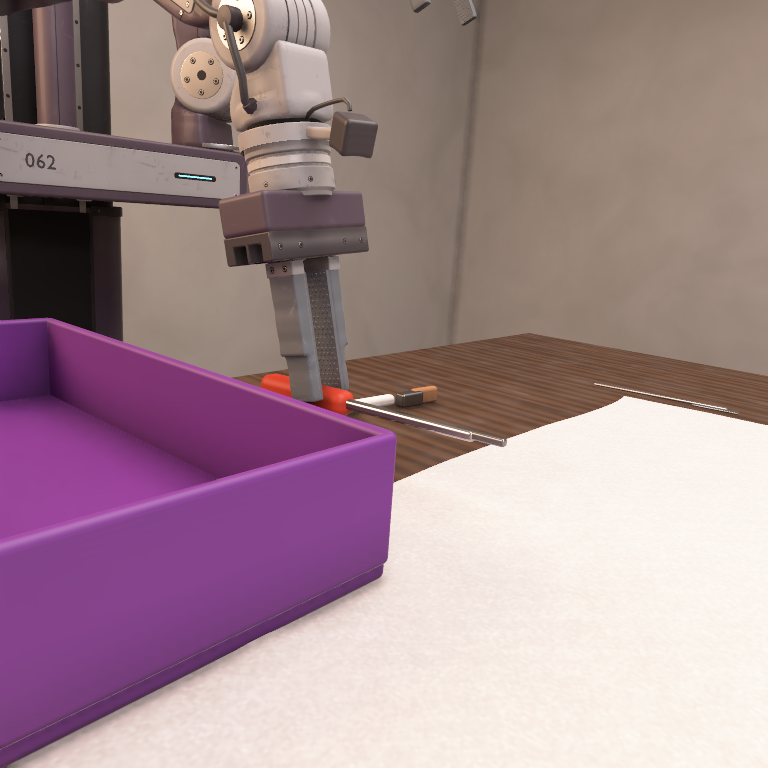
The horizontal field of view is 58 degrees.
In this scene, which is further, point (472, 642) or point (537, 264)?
point (537, 264)

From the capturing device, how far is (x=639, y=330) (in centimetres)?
288.8

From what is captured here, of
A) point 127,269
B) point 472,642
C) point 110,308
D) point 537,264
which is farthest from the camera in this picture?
point 537,264

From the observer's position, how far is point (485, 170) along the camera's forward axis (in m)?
3.282

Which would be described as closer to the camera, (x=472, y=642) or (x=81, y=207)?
(x=472, y=642)

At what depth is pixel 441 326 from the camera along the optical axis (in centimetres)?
347.1

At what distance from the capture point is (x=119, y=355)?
1.761ft

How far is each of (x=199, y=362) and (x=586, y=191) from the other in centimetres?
178.4

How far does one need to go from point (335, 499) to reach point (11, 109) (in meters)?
0.944

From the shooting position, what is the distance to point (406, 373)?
0.889 metres

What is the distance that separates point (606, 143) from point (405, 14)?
39.05 inches

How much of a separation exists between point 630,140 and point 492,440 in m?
2.736

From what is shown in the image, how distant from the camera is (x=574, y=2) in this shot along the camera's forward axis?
2889 mm

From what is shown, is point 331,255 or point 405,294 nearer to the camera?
point 331,255

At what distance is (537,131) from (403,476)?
289.5cm

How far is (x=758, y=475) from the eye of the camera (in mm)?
588

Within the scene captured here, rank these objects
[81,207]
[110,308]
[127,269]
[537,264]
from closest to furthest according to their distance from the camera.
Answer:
1. [81,207]
2. [110,308]
3. [127,269]
4. [537,264]

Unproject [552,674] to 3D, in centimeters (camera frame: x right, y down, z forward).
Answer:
(7.5, 12.9, 30.6)

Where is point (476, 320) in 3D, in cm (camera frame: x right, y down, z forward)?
(46.2, -31.7, 342.9)

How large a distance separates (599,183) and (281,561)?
2.933 meters

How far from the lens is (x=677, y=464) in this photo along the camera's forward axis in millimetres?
602

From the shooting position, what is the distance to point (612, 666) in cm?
31.4

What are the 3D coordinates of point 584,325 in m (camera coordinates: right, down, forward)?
(0.891, -0.260, 3.049)
